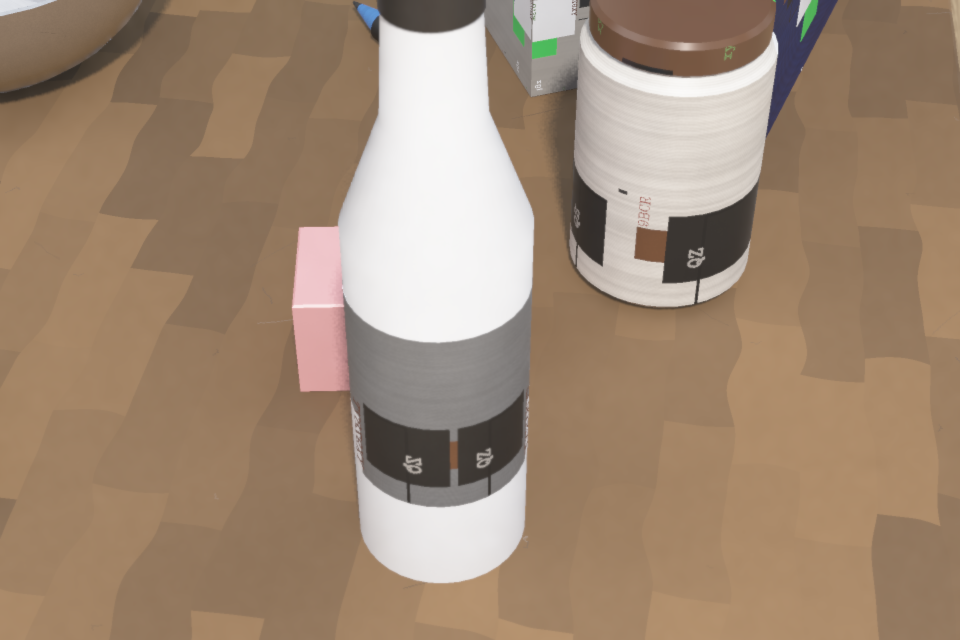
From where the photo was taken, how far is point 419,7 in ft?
1.398

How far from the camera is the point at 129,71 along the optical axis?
80.2 centimetres

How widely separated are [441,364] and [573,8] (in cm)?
31.5

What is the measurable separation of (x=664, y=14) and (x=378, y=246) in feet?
0.605

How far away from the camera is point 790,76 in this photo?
0.776 metres

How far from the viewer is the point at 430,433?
513 mm

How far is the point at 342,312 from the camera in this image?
606mm

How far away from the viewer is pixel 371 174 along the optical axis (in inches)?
18.45

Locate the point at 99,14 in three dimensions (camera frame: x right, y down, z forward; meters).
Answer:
(-0.175, -0.140, 0.740)

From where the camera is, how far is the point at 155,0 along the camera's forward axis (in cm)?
85.2

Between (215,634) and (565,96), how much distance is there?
1.141 ft

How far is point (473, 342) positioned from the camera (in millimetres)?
489

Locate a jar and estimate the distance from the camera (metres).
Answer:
(669, 145), 0.609 metres

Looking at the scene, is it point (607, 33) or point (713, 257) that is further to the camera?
point (713, 257)

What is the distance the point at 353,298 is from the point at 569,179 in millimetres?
263

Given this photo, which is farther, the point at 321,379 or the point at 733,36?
the point at 321,379

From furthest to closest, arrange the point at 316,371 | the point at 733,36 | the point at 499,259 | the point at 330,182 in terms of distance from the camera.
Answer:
the point at 330,182, the point at 316,371, the point at 733,36, the point at 499,259

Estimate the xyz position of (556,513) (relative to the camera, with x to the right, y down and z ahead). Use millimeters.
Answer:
(28, 71, 587)
